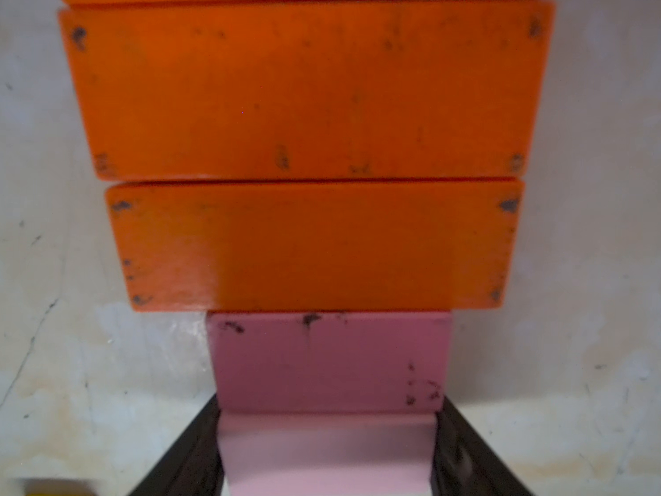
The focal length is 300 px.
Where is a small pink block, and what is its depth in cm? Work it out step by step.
Location: (289, 456)
Opposite edges: (221, 455), (432, 457)
Size in pixels = sqrt((432 - 221)**2 + (457 - 455)**2) = 211 px
Actual size ~ 5.8 cm
Depth = focal length * actual size / size in pixels = 300 * 5.8 / 211 = 8.2 cm
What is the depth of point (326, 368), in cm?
7.5
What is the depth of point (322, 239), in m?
0.065
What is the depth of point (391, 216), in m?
0.064
